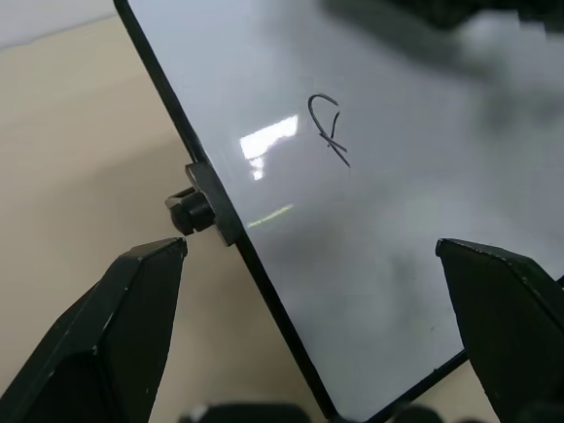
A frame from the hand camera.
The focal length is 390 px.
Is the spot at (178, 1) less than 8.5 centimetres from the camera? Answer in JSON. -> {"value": false}
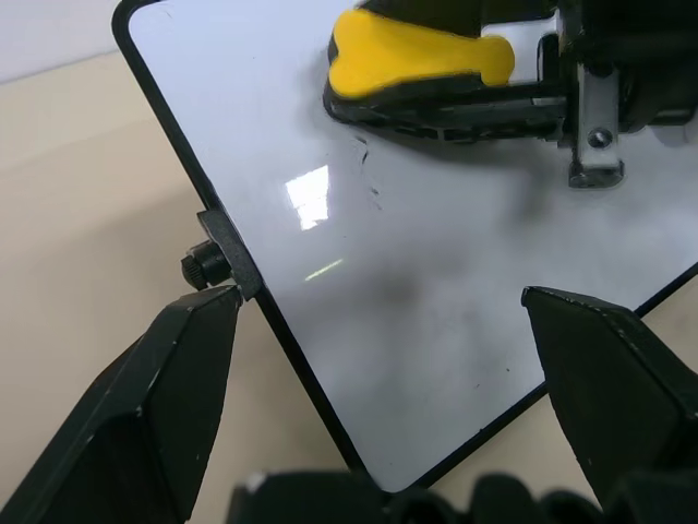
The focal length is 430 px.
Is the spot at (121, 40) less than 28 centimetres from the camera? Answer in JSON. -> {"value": true}
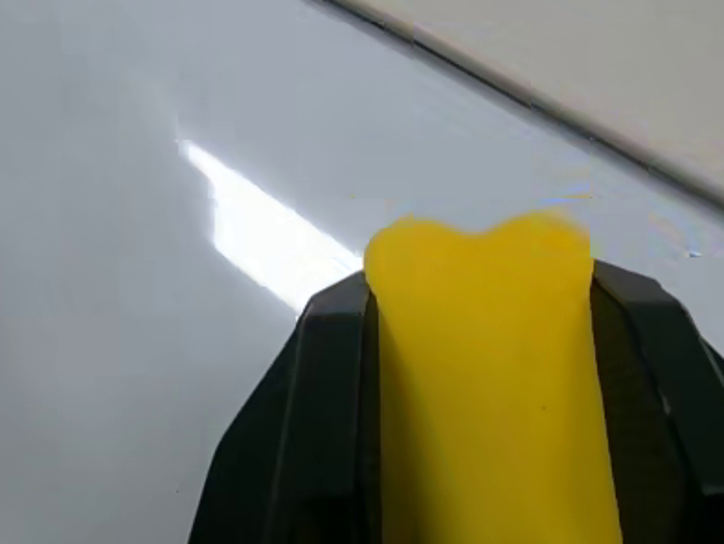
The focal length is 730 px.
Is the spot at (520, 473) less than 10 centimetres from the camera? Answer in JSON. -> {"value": true}
